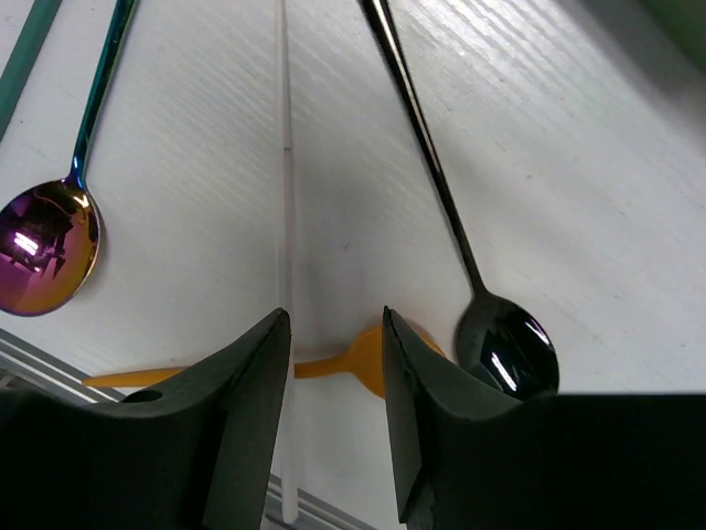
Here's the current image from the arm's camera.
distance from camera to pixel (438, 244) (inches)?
Somewhere near 6.7 inches.

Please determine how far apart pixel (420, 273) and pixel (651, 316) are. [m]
Around 0.099 metres, point to point.

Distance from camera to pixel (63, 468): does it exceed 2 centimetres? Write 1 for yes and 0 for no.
1

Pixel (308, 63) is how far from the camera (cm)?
Depth: 14.3 centimetres.

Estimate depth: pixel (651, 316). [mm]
Estimated at 179 millimetres.

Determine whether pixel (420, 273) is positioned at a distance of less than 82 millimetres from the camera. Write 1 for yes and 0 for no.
0

